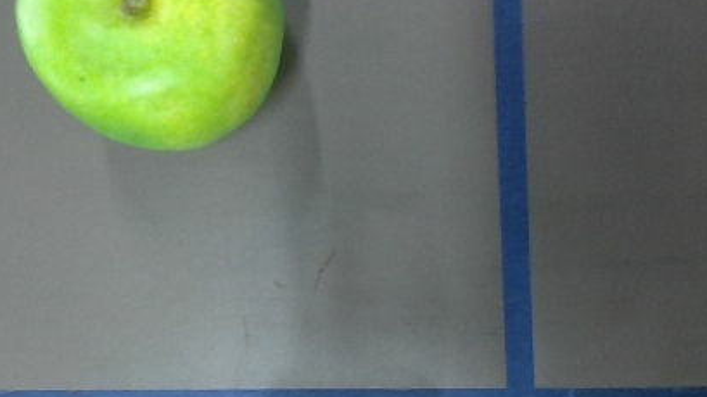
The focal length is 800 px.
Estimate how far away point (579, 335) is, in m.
0.287
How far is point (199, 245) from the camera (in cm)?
30.0
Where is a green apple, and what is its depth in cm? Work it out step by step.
Pixel: (149, 0)
Edges: (16, 15), (282, 15)
Size in pixels = 282 - 16 = 266 px
Real size ≈ 7.8 cm
Depth = focal length × real size / size in pixels = 800 × 7.8 / 266 = 23.5 cm
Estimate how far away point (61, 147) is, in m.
0.302
